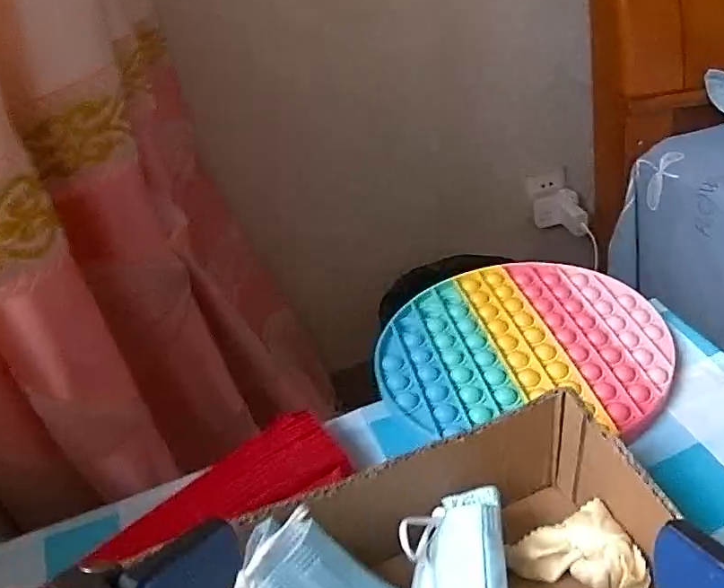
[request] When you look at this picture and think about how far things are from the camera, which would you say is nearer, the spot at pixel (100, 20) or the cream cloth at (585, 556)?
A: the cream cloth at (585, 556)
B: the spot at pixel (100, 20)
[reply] A: the cream cloth at (585, 556)
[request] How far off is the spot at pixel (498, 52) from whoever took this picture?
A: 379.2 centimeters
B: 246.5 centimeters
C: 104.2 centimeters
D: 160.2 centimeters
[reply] C: 104.2 centimeters
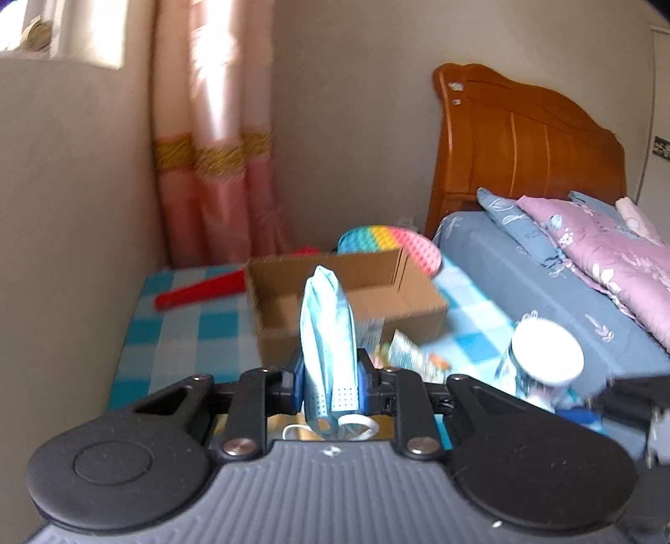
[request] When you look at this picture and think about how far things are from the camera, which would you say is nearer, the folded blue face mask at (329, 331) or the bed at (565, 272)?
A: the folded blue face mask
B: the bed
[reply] A: the folded blue face mask
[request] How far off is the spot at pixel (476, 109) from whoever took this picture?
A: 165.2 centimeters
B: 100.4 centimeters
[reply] B: 100.4 centimeters
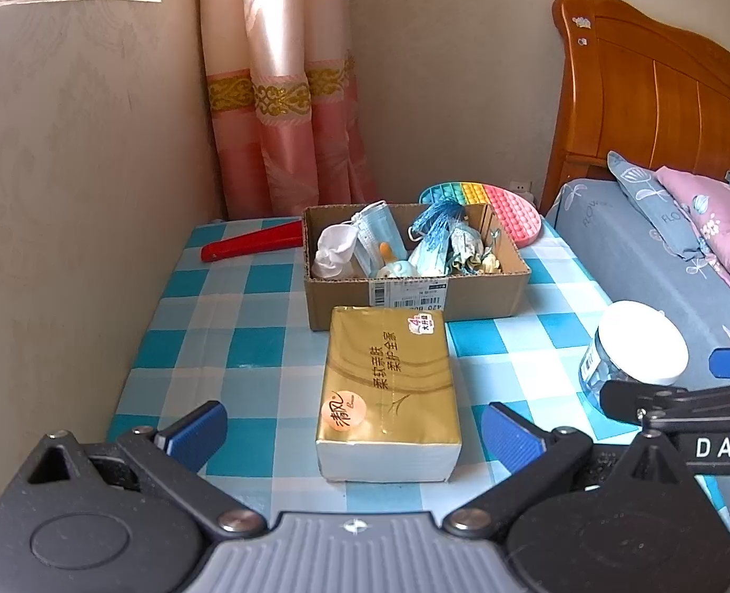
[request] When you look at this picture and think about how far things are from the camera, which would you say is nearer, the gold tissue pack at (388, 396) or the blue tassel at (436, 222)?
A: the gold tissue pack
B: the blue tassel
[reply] A: the gold tissue pack
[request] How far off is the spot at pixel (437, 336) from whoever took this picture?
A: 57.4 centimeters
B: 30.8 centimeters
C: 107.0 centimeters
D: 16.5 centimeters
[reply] B: 30.8 centimeters
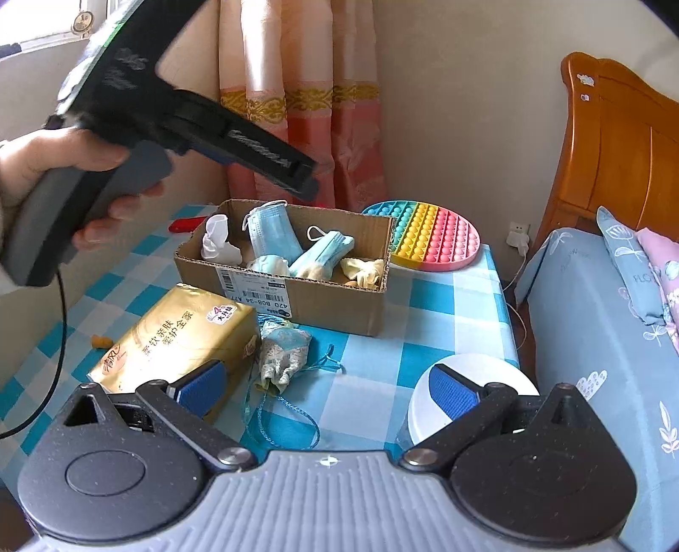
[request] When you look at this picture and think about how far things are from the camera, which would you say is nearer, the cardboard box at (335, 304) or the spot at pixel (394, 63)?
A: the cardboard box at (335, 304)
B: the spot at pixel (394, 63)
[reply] A: the cardboard box at (335, 304)
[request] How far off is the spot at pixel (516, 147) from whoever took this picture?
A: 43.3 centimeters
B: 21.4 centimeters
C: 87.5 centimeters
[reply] C: 87.5 centimeters
